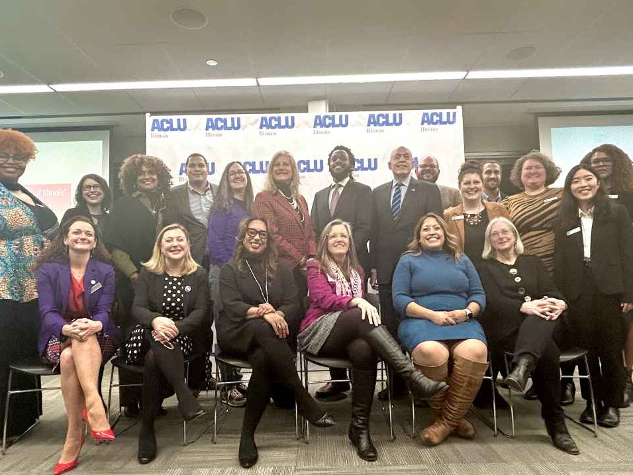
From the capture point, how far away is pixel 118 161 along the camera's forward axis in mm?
6104

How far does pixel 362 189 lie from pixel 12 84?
424cm

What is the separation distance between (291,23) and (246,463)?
11.4 ft

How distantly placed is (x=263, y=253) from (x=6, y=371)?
1668 mm

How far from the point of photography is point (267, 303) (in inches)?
103

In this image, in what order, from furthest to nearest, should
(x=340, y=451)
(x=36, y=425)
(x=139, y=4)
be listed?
(x=139, y=4), (x=36, y=425), (x=340, y=451)

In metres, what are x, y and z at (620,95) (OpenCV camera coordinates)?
(3.84, -1.79, 5.62)

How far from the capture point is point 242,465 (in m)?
2.19

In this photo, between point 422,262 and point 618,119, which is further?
point 618,119

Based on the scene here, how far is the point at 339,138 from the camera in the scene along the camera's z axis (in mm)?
4370

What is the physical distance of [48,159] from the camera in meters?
5.92

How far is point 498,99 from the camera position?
5615 mm

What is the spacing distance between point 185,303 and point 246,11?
2.55m

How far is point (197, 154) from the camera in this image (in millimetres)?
3738

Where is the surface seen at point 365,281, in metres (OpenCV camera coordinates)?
(0.34, 0.31, 3.07)

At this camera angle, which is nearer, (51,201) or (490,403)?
(490,403)

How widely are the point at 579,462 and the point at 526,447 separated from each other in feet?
0.86

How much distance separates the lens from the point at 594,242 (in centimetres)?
277

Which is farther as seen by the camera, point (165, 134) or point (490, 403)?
point (165, 134)

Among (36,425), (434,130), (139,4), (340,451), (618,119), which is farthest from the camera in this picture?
(618,119)

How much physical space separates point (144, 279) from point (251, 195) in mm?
1229

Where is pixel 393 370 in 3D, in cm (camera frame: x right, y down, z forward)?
(46, 79, 259)

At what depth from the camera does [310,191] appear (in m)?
4.30
